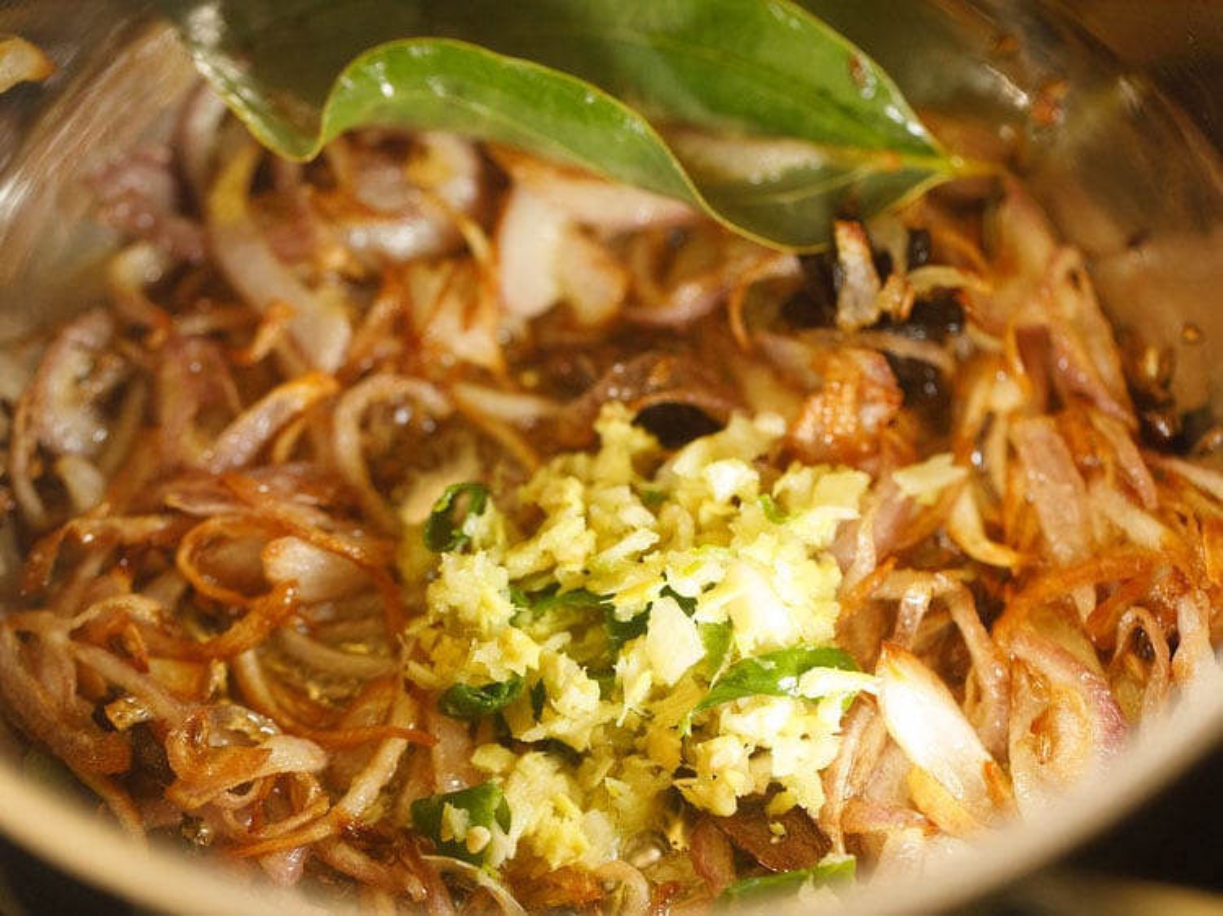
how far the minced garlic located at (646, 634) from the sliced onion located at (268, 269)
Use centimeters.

~8.0 centimeters

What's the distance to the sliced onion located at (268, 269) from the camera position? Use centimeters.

~23.0 centimeters

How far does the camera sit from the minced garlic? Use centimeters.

~18.9 centimeters

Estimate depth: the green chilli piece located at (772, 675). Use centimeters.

~18.7 centimeters

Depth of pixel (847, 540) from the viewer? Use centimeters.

~20.2 centimeters

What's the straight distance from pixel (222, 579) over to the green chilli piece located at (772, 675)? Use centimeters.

~7.1 centimeters

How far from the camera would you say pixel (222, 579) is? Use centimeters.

~21.0 centimeters

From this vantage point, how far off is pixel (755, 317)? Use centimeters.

~22.9 centimeters

